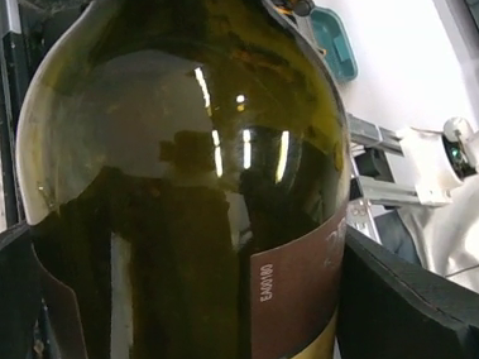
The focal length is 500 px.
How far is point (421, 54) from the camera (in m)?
2.083
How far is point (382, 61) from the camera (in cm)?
217.5
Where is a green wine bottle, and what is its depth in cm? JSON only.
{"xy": [183, 134], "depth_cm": 8.3}
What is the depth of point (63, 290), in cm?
10.1
